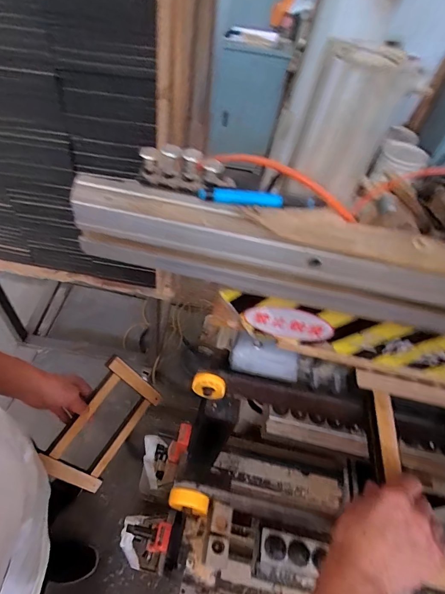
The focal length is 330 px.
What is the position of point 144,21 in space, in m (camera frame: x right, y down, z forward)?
(-0.125, -0.435, 0.534)

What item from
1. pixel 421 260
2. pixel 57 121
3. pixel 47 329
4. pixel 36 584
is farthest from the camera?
pixel 47 329

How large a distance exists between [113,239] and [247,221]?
0.15 metres

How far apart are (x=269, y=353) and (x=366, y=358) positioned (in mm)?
135

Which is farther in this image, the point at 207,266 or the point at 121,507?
the point at 121,507

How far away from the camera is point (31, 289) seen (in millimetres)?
1926

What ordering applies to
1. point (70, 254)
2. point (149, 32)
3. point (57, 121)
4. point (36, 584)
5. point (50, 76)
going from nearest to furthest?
1. point (36, 584)
2. point (149, 32)
3. point (50, 76)
4. point (57, 121)
5. point (70, 254)

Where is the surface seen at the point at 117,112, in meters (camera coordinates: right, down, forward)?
(-0.208, -0.359, 0.648)

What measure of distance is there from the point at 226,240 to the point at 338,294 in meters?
0.14

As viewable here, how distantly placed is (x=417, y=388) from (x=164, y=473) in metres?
0.92

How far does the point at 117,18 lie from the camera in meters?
0.54

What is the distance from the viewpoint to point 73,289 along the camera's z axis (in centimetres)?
193.1

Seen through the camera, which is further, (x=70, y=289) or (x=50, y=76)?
(x=70, y=289)

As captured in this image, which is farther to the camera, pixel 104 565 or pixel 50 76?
pixel 104 565

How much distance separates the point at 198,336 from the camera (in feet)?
5.84

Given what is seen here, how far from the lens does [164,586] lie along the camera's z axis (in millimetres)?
1108

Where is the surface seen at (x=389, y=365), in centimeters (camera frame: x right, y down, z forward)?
(21.0, 8.9, 45.1)

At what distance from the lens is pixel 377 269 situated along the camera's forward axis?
13.32 inches

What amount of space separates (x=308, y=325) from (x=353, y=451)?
34.3 cm

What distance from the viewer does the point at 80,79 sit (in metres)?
0.60

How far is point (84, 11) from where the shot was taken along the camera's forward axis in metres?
0.53

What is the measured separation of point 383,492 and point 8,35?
2.839 feet

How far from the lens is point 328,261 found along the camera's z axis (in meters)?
0.34
